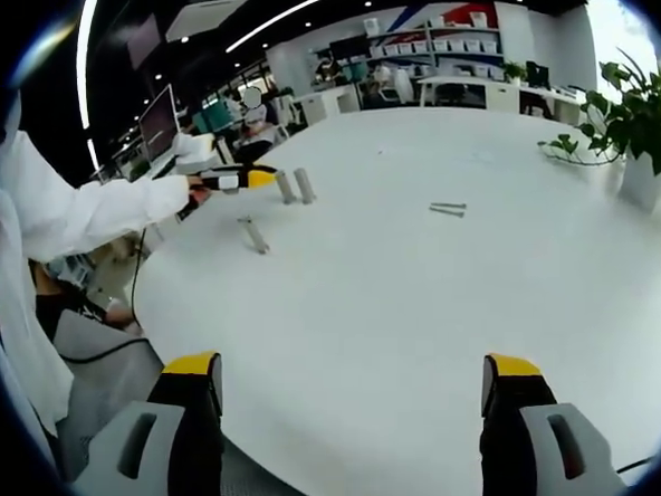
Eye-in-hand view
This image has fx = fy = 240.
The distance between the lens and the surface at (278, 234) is 37.7 cm.
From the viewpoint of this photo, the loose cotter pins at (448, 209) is 30.6 cm away.
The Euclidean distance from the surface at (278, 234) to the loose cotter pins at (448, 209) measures 26.4 cm.
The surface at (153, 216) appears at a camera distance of 30.6 cm.
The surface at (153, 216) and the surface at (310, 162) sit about 41.3 cm from each other.
